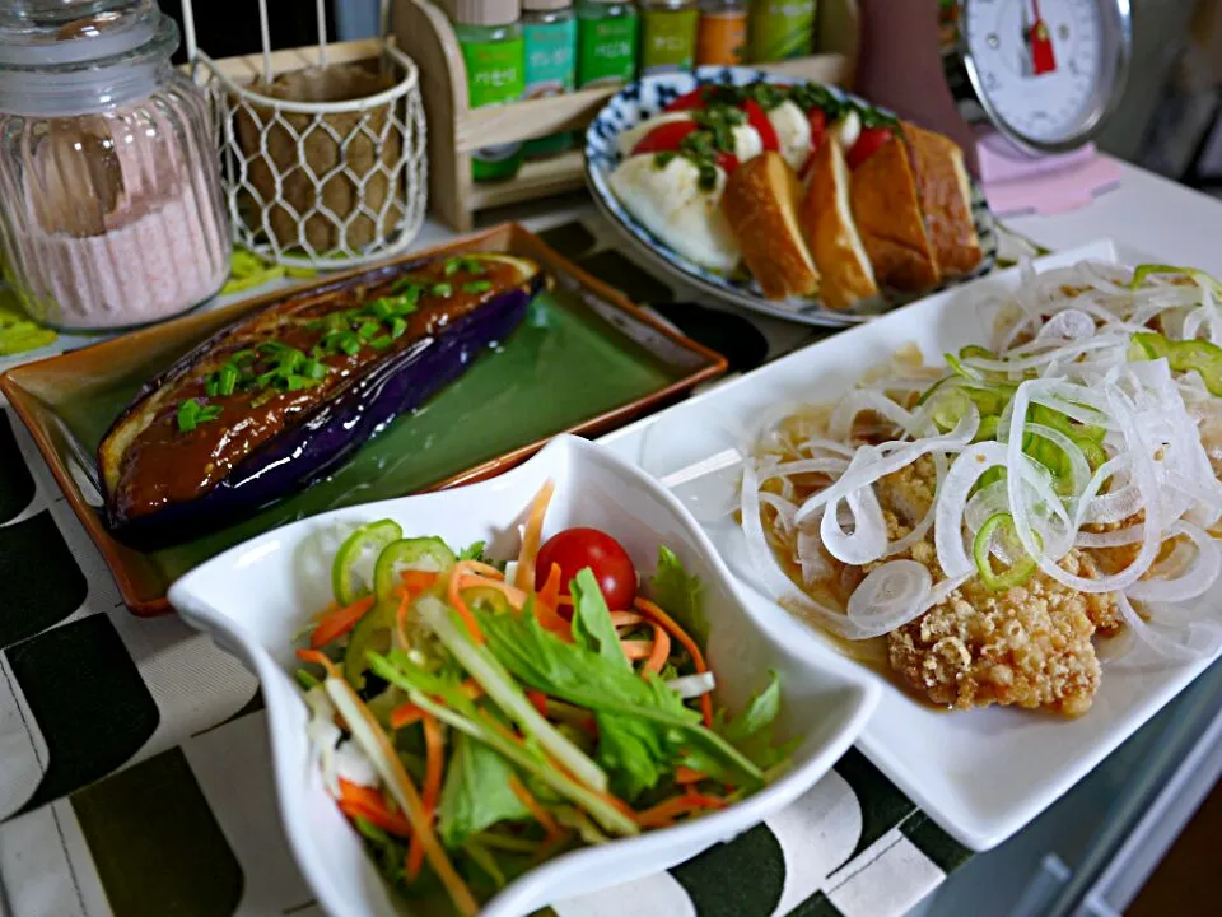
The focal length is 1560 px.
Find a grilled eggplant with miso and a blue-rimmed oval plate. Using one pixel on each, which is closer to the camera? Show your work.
Grilled eggplant with miso: at (301, 391), depth ≈ 50.6 cm
Blue-rimmed oval plate: at (693, 273), depth ≈ 59.6 cm
Compare the depths: 50.6 < 59.6
Closer: grilled eggplant with miso
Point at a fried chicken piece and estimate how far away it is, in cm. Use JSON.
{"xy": [994, 625], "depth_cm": 44.1}
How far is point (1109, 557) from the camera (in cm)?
48.4
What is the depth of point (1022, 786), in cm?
41.6
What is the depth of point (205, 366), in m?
0.512
